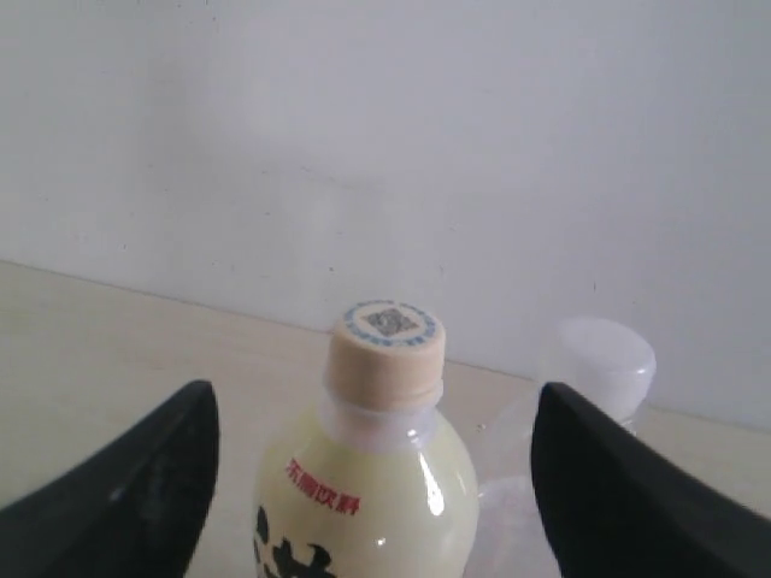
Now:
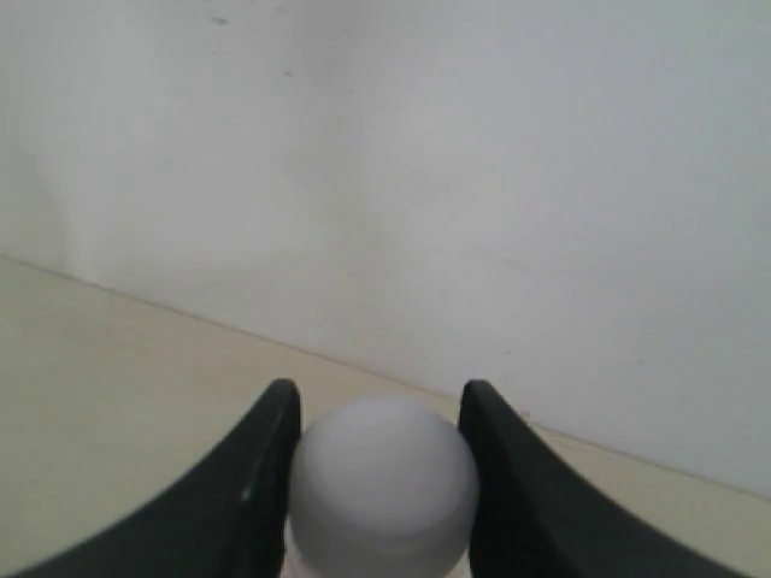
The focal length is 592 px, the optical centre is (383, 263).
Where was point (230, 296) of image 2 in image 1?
[50, 231]
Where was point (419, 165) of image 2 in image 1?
[251, 82]
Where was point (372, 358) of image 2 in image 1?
[210, 288]
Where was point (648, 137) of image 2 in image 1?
[454, 56]
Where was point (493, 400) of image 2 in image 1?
on the gripper
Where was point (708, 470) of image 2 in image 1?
[512, 364]
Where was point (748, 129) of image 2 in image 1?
[532, 49]
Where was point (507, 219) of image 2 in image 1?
[337, 137]
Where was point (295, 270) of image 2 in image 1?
[124, 197]
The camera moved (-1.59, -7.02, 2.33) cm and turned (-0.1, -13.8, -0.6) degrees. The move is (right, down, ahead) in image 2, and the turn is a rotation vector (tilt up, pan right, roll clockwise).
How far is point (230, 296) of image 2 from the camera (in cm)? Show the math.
Same point in image 1: (50, 231)
Lens distortion: small
Without the rotation = (50, 231) rotated by (0.1, 13.8, 0.6) degrees = (218, 231)
Parallax in y = 231 - 296 = -65 px
Pixels from centre = 231 - 263 = -32 px
Depth = (focal length * move down - pixels from centre * move ahead) / parallax = (592 * (-7.02) - (-32) * 2.33) / (-65) = (-4155.84 - (-74.56)) / (-65) = -4081.28 / (-65) = 62.8 cm
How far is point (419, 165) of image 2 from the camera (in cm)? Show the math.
Same point in image 1: (251, 82)
Lens distortion: small
Without the rotation = (251, 82) rotated by (0.1, 13.8, 0.6) degrees = (398, 85)
Parallax in y = 85 - 165 = -80 px
Pixels from centre = 85 - 263 = -178 px
Depth = (focal length * move down - pixels from centre * move ahead) / parallax = (592 * (-7.02) - (-178) * 2.33) / (-80) = (-4155.84 - (-414.74)) / (-80) = -3741.1 / (-80) = 46.8 cm
